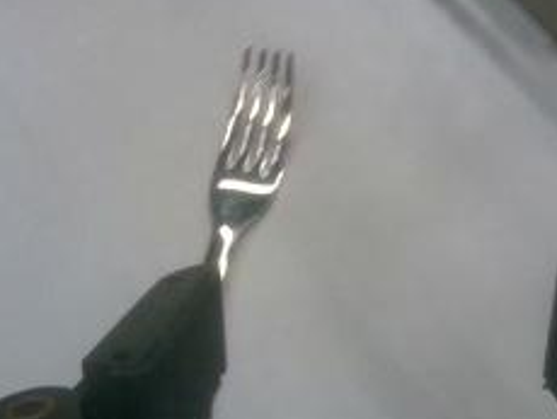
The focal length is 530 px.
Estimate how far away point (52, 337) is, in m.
0.179
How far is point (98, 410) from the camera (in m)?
0.066
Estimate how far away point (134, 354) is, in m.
0.069
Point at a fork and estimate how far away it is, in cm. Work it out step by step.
Location: (248, 170)
Endpoints: (220, 156), (281, 172)
Apparent size = √((281 − 220)² + (172 − 156)²) = 63 px
True size ≈ 2.3 cm
Depth = focal length × true size ÷ apparent size = 530 × 2.3 ÷ 63 = 19.3 cm
